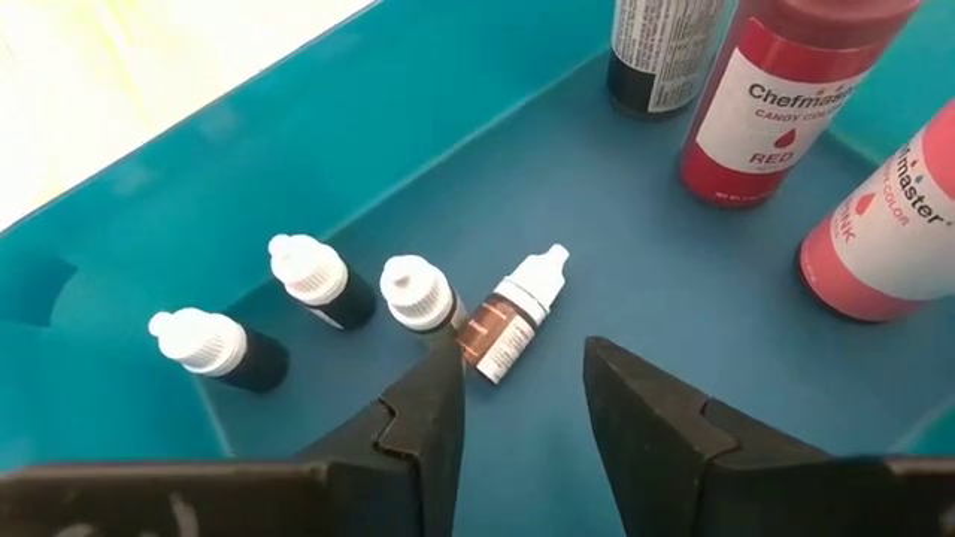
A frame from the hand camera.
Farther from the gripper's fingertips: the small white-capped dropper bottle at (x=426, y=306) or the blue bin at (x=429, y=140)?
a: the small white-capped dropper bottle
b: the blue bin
b: the blue bin
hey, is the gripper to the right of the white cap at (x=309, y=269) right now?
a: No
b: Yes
b: Yes
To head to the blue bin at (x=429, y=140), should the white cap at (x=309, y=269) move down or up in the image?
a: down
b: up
b: up
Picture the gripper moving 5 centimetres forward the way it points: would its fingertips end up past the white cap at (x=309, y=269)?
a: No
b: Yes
b: Yes
